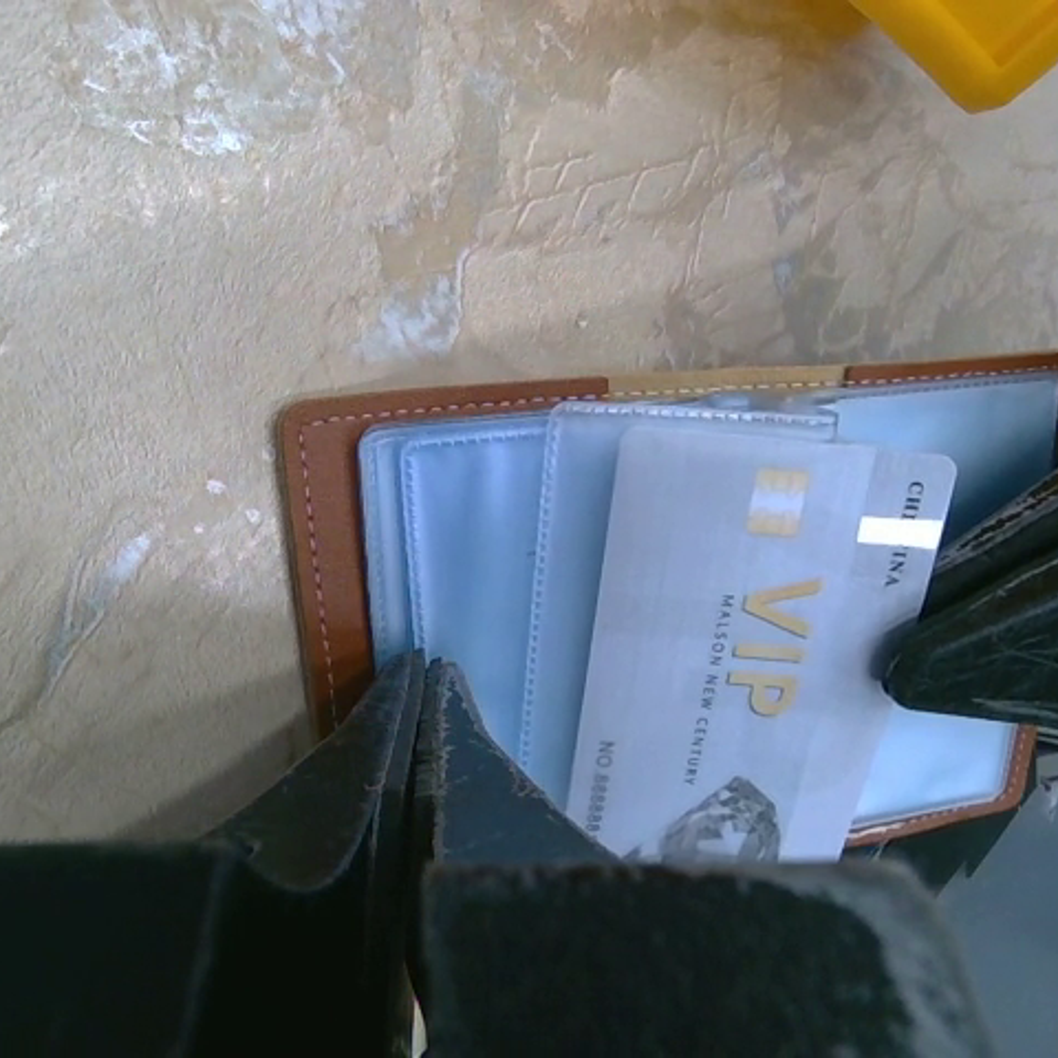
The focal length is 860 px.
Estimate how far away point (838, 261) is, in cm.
22.7
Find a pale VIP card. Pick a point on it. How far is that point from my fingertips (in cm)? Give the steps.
Where the fingertips would meet: pixel (422, 678), depth ≈ 14.8 cm
Pale VIP card: pixel (721, 662), depth ≈ 14.8 cm
Forward = object depth − fingertip depth = 14.8 − 14.8 = 0.0 cm
Right of the fingertips ≈ 5.1 cm
Down from the fingertips ≈ -0.3 cm
Straight-line distance = √(forward² + right² + down²) = √(0.0² + 5.1² + (-0.3)²) = 5.1 cm
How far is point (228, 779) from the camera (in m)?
0.14
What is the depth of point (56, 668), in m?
0.12
